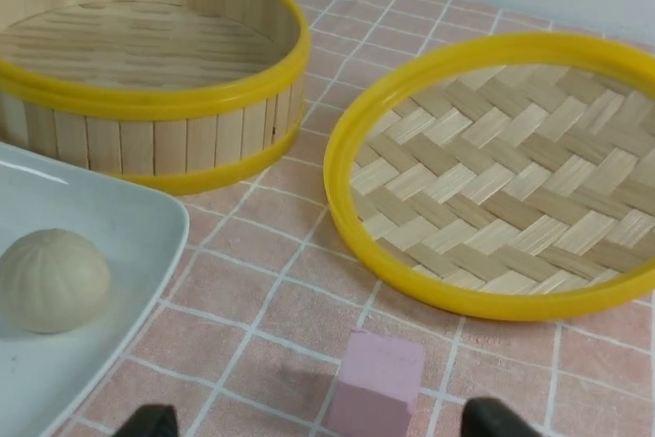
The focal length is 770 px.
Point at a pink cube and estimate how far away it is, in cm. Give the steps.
Location: (377, 379)
Opposite edges: (336, 380), (415, 400)
Apparent size = sqrt((415 - 336)**2 + (400 - 380)**2) = 81 px
True size ~ 3.3 cm
Distance from the camera = focal length * true size / apparent size = 770 * 3.3 / 81 = 31.4 cm
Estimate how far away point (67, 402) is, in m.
0.322
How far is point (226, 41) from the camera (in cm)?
57.5
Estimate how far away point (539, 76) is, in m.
0.507
